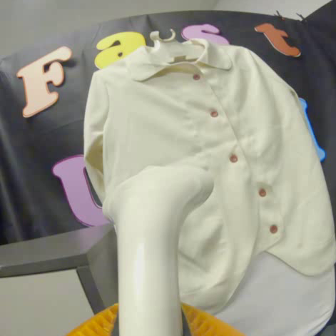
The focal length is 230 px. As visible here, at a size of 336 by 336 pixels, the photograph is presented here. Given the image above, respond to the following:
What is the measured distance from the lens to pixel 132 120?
16.24 inches

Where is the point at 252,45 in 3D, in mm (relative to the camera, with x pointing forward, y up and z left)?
(868, 654, -380)

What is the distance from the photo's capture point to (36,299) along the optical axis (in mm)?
208

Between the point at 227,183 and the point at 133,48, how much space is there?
0.779 m

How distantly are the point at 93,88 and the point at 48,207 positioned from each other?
0.548 m

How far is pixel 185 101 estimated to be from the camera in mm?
422

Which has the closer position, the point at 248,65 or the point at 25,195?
the point at 248,65

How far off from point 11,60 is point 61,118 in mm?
551

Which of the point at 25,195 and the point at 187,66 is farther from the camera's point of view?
the point at 25,195

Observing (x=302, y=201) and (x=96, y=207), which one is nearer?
(x=302, y=201)

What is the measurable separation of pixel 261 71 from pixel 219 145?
257 mm

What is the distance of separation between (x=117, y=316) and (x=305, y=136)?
1.518ft

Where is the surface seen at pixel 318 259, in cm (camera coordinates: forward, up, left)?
(33.7, -17.7, -28.6)

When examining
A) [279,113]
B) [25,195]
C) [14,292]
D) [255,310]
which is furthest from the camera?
[25,195]

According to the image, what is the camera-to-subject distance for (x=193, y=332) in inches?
3.35

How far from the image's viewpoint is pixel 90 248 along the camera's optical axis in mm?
246

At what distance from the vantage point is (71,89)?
79.7cm

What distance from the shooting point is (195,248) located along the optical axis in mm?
354

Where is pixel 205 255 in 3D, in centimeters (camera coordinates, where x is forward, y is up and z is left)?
(35.4, -16.1, -6.4)

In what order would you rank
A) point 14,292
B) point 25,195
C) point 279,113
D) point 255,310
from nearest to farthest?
point 14,292, point 255,310, point 279,113, point 25,195

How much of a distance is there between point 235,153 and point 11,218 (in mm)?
753

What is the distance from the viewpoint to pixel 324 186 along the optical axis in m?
0.378

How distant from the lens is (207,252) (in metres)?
0.354
